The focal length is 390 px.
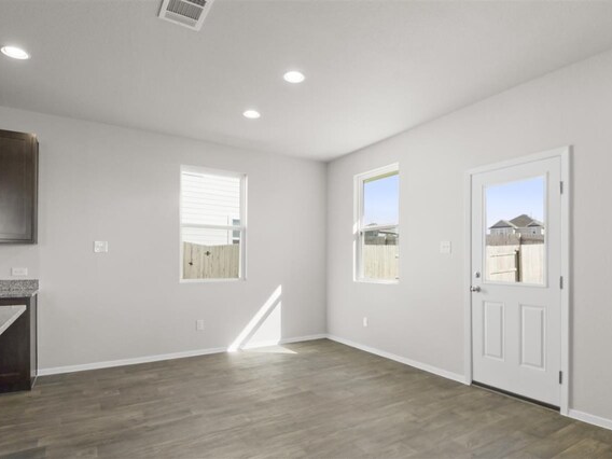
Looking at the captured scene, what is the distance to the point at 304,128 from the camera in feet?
15.1

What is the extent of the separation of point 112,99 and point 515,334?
4298 millimetres

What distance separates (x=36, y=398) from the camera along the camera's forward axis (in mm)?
3403

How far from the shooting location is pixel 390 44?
2.80 metres

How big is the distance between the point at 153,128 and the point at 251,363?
299 cm

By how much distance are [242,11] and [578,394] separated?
3.63 metres

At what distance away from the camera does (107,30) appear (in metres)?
2.61

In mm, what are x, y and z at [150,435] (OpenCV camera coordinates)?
(-1087, 1439, 2733)

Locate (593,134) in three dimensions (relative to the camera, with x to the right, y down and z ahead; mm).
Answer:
(2170, -721, 3009)

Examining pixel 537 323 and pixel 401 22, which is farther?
pixel 537 323

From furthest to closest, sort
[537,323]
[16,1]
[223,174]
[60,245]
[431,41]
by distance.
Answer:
[223,174]
[60,245]
[537,323]
[431,41]
[16,1]

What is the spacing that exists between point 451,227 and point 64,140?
13.9 ft

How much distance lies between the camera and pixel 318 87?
3.51 metres

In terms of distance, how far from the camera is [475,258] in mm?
3844

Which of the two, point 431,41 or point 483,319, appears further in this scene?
point 483,319

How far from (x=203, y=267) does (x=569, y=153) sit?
413 centimetres

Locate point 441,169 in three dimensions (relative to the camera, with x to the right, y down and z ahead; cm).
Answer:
(145, -64, 424)

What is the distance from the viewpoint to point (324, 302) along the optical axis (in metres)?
6.11

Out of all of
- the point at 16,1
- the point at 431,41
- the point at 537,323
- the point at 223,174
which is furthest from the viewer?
the point at 223,174

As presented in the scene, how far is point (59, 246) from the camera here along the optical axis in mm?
4174

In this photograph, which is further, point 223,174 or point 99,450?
point 223,174

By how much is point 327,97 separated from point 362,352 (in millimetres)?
3207

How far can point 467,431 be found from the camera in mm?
2839
